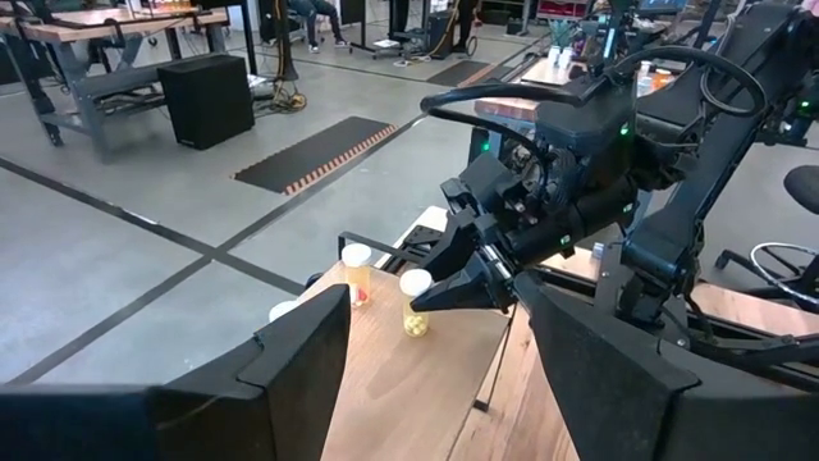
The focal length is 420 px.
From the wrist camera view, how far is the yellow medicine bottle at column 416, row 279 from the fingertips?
25.5 cm

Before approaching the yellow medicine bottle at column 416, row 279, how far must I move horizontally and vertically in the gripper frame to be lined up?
0.7 cm left; 10.6 cm down

